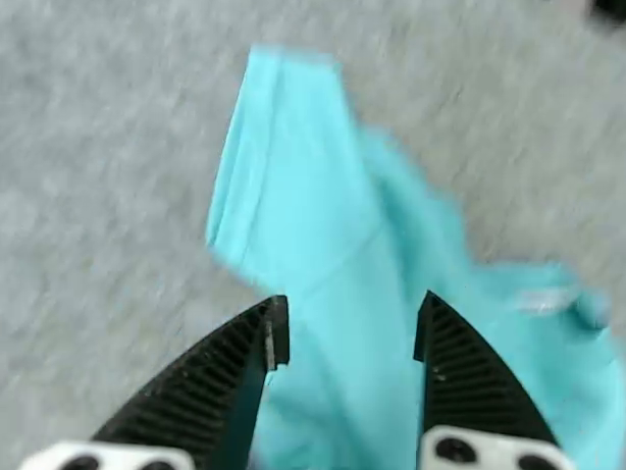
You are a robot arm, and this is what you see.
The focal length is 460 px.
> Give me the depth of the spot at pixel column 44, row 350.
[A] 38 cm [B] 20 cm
B
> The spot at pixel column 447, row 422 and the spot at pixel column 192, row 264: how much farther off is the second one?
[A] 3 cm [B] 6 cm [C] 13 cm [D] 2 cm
C
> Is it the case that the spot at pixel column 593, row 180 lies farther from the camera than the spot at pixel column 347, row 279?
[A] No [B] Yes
B
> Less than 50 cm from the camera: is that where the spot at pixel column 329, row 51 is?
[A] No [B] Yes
B
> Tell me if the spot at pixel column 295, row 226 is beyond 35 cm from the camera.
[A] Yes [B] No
B
